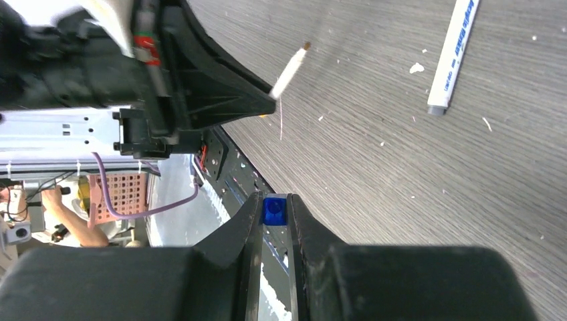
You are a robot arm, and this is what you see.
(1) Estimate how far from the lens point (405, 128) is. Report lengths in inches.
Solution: It's 8.8 inches away.
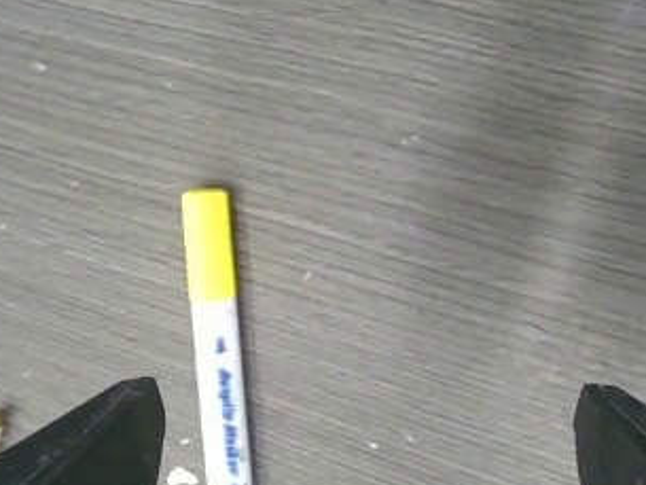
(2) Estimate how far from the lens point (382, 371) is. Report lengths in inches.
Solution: It's 9.8 inches away.
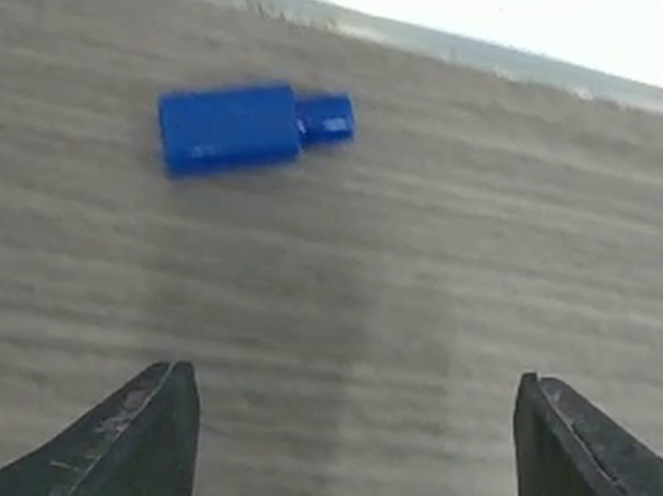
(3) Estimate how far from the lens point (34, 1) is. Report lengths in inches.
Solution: It's 7.2 inches away.
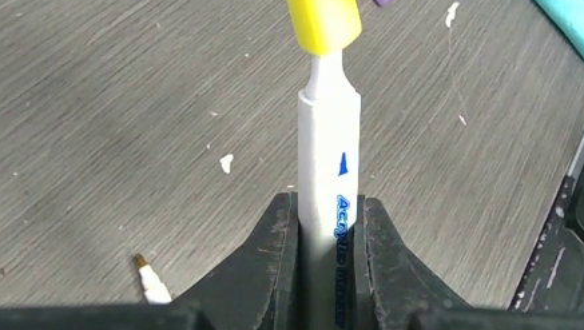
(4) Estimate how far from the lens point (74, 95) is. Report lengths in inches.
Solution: It's 10.8 inches away.
